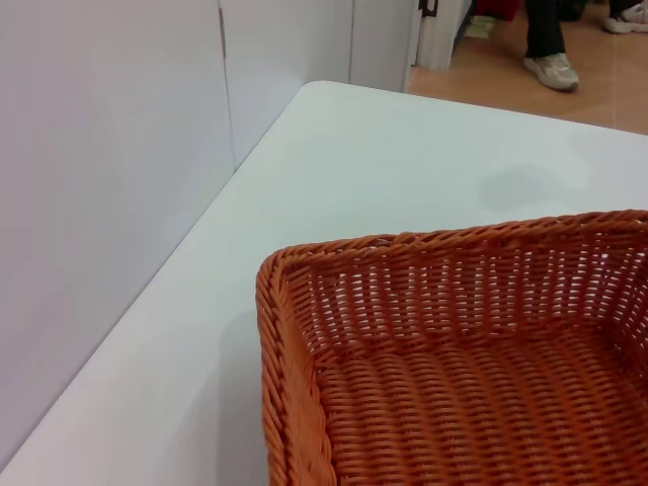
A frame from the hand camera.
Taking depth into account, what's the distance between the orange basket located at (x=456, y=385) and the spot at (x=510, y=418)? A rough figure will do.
Best guess: 4 cm.
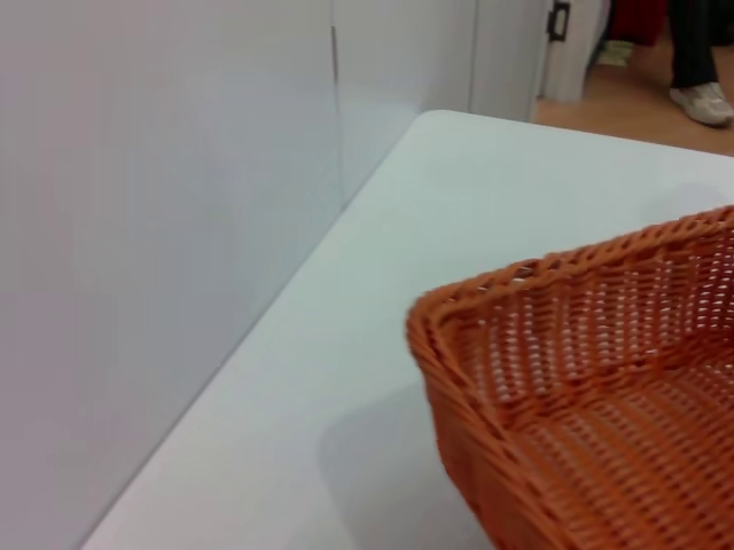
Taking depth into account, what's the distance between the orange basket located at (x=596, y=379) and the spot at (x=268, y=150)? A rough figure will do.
Best guess: 26 cm.
